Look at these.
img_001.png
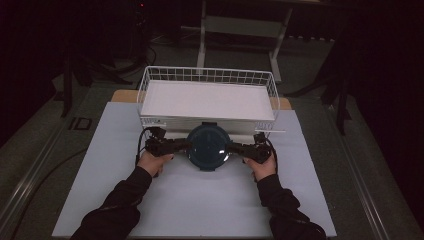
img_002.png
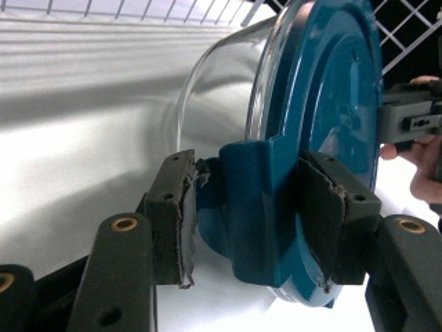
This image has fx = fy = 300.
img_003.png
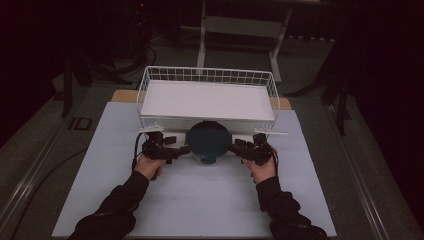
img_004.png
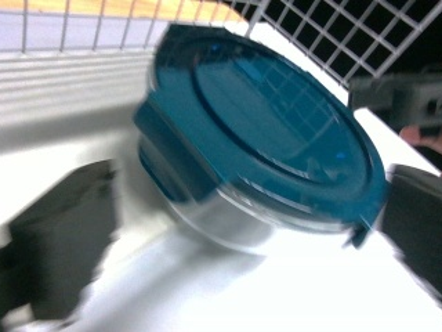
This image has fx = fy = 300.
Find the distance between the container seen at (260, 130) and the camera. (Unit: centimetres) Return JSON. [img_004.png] {"answer_cm": 14.8}
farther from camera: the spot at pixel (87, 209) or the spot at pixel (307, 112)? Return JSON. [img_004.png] {"answer": "spot at pixel (307, 112)"}
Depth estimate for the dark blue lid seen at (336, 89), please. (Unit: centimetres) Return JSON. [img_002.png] {"answer_cm": 14.8}
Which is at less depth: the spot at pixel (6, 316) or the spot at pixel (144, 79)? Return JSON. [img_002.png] {"answer": "spot at pixel (6, 316)"}
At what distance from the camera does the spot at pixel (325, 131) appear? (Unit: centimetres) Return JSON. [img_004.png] {"answer_cm": 17.9}
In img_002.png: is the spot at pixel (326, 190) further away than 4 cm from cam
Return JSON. {"answer": true}
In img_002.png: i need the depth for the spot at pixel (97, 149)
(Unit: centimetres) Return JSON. {"answer_cm": 15.3}
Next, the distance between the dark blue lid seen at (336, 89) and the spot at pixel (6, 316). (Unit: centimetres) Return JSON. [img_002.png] {"answer_cm": 14.9}
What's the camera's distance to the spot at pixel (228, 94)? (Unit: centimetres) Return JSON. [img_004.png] {"answer_cm": 15.5}
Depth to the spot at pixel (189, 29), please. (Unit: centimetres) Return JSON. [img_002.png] {"answer_cm": 28.5}
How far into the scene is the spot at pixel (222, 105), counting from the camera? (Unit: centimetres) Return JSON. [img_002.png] {"answer_cm": 24.5}
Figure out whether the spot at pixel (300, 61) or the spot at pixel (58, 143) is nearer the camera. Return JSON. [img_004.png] {"answer": "spot at pixel (58, 143)"}
